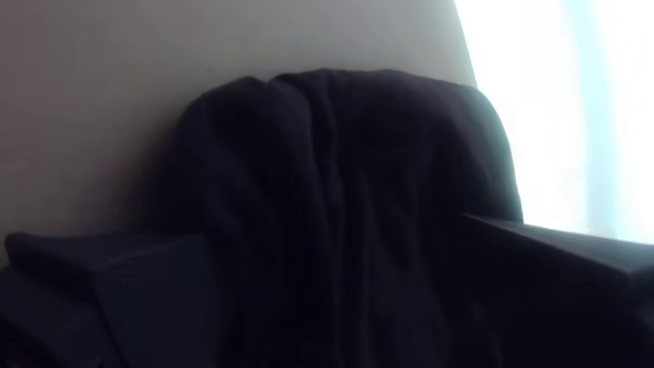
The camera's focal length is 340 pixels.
the point at (x=520, y=106) depth (from camera): 431 mm
the point at (x=643, y=89) observed depth: 294 mm
depth at the point at (x=596, y=166): 391 mm
closer to viewer the point at (x=637, y=198) vs the point at (x=243, y=284): the point at (x=243, y=284)
